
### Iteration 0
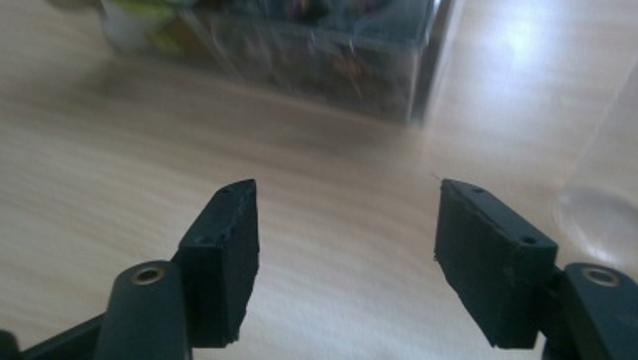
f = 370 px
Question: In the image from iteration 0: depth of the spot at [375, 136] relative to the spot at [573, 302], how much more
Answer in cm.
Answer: 17.0 centimetres.


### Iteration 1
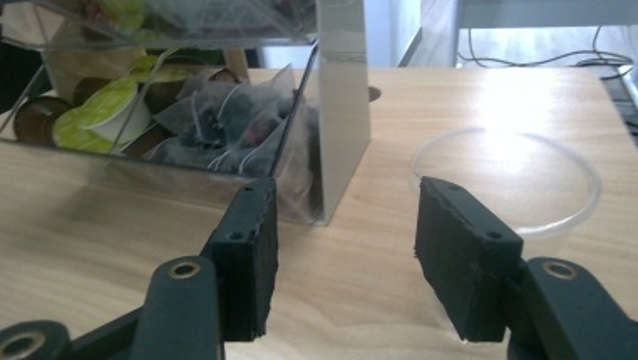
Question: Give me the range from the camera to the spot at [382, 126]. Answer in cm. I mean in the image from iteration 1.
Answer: 37.3 centimetres.

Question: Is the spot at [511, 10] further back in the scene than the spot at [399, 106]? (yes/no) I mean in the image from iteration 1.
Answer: Yes.

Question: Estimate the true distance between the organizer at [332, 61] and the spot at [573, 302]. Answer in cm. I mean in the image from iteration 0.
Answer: 16.7 centimetres.

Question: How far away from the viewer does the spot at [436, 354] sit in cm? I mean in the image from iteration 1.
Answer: 18.6 centimetres.

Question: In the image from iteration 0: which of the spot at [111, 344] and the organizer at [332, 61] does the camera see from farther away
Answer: The organizer at [332, 61].

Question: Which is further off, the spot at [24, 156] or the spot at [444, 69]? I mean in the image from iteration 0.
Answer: The spot at [444, 69].

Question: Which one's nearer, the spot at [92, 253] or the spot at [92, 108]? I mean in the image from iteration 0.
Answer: The spot at [92, 253].

